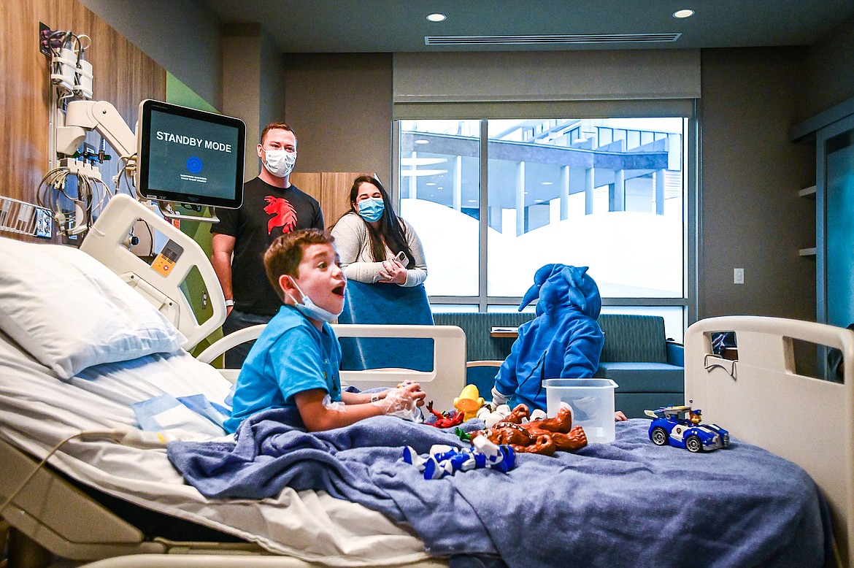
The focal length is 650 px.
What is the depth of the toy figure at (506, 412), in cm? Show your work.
Endpoints: (478, 418), (542, 410)
Real span: about 16.5 cm
Span in pixels = sqrt((542 - 478)^2 + (418 - 410)^2) = 64 px
Distance = focal length * real span / span in pixels = 650 * 16.5 / 64 = 167.6 cm
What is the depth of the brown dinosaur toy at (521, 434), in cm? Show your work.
Endpoints: (469, 434), (584, 430)
Real span: about 25.3 cm
Span in pixels = sqrt((584 - 469)^2 + (434 - 430)^2) = 115 px
Distance = focal length * real span / span in pixels = 650 * 25.3 / 115 = 143.0 cm
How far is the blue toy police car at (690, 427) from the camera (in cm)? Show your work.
Endpoints: (647, 433), (729, 433)
Real span: about 17.8 cm
Span in pixels = 729 - 647 = 82 px
Distance = focal length * real span / span in pixels = 650 * 17.8 / 82 = 141.1 cm
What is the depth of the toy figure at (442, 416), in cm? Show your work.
Endpoints: (426, 407), (463, 418)
Real span: about 10.4 cm
Span in pixels = sqrt((463 - 426)^2 + (418 - 407)^2) = 39 px
Distance = focal length * real span / span in pixels = 650 * 10.4 / 39 = 173.3 cm
